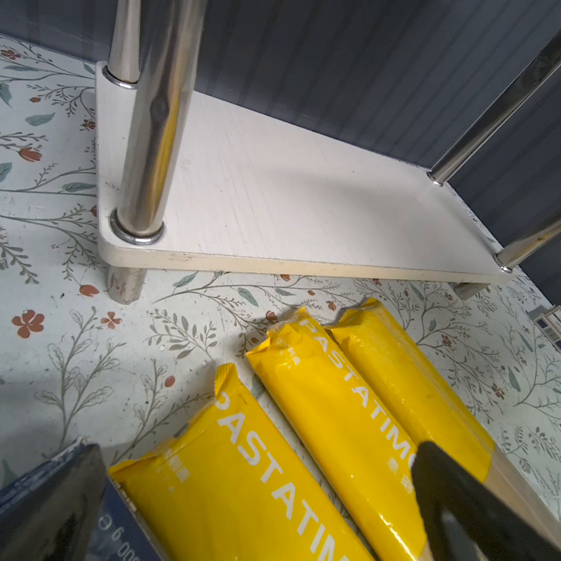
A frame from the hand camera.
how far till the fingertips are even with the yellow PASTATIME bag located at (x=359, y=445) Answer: 8.0 cm more.
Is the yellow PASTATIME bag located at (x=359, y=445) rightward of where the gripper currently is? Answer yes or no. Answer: Yes.
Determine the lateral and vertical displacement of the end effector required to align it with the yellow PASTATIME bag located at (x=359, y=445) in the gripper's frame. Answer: Shift 6.9 cm right and 9.8 cm down.
